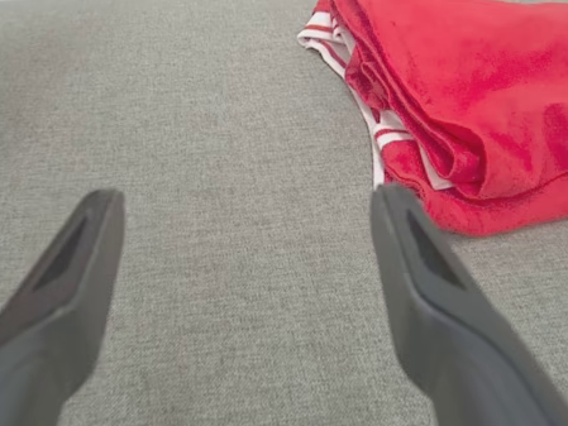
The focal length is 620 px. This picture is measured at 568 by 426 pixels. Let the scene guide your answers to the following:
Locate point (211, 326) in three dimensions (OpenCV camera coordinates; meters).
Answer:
(-0.024, 0.037, 0.206)

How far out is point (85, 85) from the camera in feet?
1.035

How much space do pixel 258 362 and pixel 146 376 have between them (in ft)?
0.115

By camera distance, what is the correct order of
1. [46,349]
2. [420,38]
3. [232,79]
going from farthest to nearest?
[232,79], [420,38], [46,349]

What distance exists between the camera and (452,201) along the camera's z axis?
0.231 m

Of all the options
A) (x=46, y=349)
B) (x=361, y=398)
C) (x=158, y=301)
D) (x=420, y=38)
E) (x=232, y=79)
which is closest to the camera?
(x=46, y=349)

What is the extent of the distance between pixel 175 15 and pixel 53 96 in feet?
0.393

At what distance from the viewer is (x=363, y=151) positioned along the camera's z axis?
272 mm

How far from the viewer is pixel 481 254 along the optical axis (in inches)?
8.94

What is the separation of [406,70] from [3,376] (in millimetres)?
224

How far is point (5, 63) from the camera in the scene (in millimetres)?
337

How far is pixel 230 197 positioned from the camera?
24.9 centimetres

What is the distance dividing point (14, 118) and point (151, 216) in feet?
0.335

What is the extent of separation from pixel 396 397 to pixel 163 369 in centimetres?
7.2

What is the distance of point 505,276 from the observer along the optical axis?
0.725 feet

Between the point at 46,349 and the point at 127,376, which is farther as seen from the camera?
the point at 127,376

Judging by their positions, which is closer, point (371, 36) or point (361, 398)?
point (361, 398)

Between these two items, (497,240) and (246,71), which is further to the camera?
(246,71)

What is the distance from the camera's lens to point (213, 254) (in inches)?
8.95

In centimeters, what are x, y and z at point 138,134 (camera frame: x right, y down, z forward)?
(-6.6, -3.6, 28.0)

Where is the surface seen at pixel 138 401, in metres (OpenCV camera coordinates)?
(-0.044, 0.057, 0.188)

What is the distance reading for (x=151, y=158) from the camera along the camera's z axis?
267 millimetres
